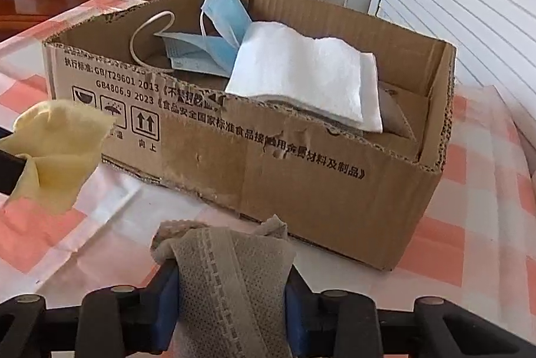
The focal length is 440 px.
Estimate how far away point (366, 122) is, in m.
0.284
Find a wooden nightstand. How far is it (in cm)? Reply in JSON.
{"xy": [17, 9], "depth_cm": 67.6}
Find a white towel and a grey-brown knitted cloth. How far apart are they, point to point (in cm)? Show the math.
White towel: at (325, 78), depth ≈ 30.9 cm
Grey-brown knitted cloth: at (230, 342), depth ≈ 12.2 cm
Offset in the image plane ≈ 13.6 cm
Depth offset = 30.9 - 12.2 = 18.7 cm
Total distance = √(offset in the image plane² + depth offset²) = √(13.6² + 18.7²) = 23.1 cm
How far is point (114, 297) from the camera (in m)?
0.095
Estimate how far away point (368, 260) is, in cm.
23.8
